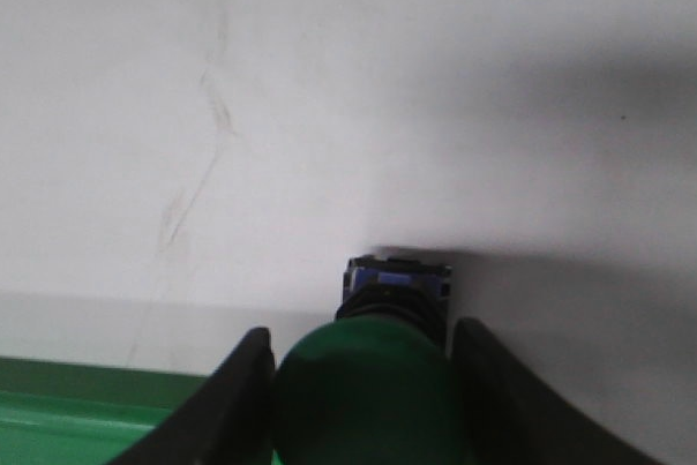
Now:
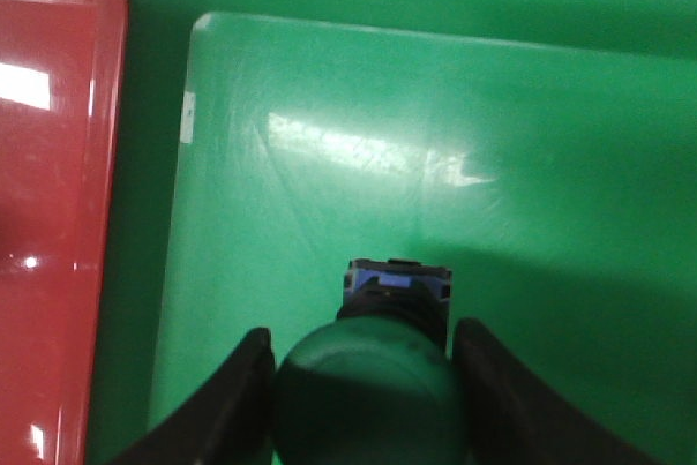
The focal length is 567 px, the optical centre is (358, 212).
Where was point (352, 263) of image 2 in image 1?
moved
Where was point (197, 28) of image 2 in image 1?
out of view
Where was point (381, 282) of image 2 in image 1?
moved
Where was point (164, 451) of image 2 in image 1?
on the gripper
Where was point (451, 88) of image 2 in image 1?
out of view
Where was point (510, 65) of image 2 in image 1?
hidden
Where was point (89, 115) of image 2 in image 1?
out of view
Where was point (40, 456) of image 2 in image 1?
out of view
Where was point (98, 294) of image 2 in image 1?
out of view
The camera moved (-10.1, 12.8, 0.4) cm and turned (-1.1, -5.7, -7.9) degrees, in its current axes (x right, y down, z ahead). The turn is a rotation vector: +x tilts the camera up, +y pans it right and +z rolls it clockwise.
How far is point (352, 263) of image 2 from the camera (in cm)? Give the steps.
In image 1: it moved, so can't triangulate
Depth by eye ≈ 16.1 cm
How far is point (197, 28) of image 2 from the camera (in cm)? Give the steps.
In image 1: out of view, so can't triangulate
Depth by eye ≈ 23.1 cm
